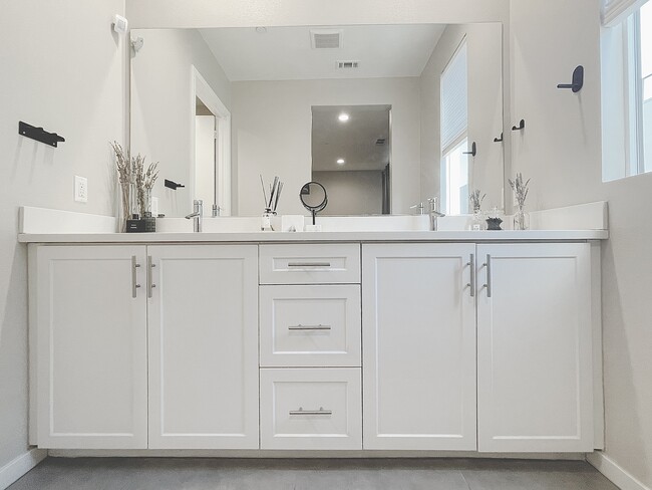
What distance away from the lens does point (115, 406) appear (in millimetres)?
1572

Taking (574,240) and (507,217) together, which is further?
(507,217)

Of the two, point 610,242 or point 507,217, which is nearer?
point 610,242

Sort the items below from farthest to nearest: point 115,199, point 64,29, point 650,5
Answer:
point 115,199 → point 64,29 → point 650,5

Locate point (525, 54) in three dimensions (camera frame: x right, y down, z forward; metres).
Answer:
(0.97, -0.92, 2.05)

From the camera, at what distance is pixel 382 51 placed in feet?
7.32

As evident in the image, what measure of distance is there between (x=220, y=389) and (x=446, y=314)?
0.88 meters

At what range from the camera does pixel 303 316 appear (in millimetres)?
1584

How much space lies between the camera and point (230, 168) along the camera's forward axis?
2.24 m

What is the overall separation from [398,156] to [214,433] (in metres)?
1.55

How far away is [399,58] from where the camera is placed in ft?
7.35

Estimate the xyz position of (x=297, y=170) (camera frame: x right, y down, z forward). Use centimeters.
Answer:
(-15, -39, 221)

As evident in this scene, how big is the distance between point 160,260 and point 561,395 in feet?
5.09

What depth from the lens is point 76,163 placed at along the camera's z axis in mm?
1827

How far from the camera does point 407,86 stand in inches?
88.4

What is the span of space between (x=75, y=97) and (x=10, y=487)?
1.51 m

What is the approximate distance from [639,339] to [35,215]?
2148mm

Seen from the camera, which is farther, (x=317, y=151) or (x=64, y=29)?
(x=317, y=151)

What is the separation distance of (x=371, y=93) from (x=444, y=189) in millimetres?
636

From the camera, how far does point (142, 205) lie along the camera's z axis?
2.13 meters

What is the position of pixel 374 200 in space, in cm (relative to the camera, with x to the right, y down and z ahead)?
(25, -23, 219)

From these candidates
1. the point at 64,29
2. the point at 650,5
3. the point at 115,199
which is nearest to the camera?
the point at 650,5

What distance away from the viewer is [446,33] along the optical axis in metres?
2.20
